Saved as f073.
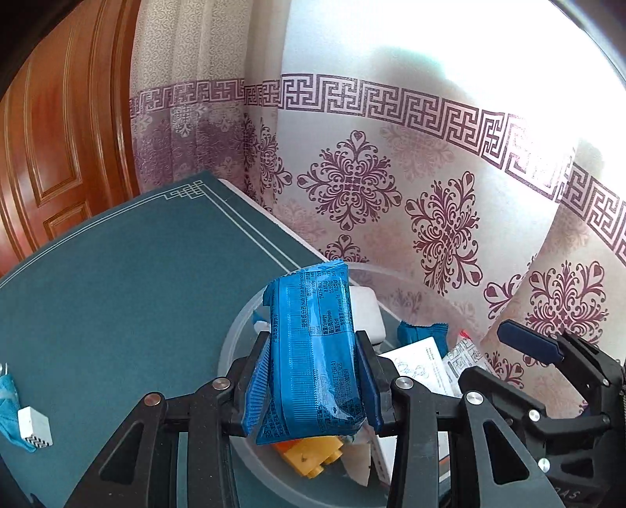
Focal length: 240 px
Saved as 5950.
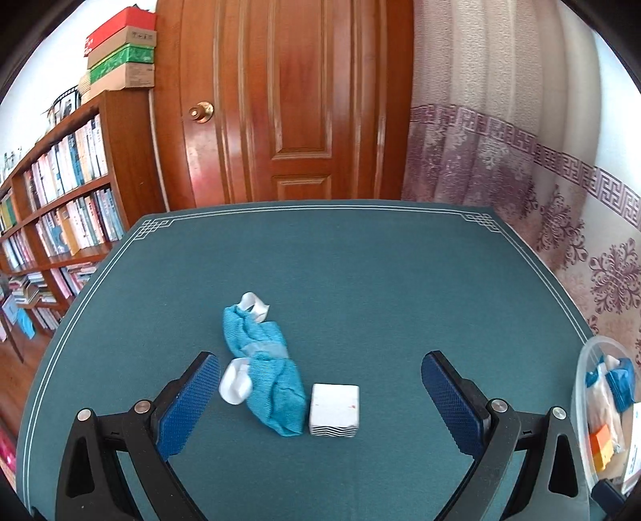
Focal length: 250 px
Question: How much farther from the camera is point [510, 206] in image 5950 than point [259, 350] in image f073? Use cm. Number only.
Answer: 31.7

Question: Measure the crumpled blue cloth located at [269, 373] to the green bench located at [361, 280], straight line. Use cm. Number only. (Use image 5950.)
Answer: 17.1

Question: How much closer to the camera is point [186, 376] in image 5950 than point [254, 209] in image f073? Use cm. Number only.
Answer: 27.9

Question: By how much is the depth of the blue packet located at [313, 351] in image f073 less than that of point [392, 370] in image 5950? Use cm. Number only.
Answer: 8.6

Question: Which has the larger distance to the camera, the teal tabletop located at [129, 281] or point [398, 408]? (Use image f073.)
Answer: teal tabletop located at [129, 281]

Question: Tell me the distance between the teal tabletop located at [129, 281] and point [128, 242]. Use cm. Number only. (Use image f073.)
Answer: 9.0

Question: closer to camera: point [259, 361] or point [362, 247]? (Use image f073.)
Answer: point [259, 361]

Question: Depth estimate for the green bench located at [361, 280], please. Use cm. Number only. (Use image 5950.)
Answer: 27.4

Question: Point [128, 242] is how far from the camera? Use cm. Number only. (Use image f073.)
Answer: 27.3

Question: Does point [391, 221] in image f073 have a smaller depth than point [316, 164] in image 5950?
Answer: Yes

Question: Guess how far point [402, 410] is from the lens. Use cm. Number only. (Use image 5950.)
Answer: 16.5

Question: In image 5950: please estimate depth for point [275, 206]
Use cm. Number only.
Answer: 41.8

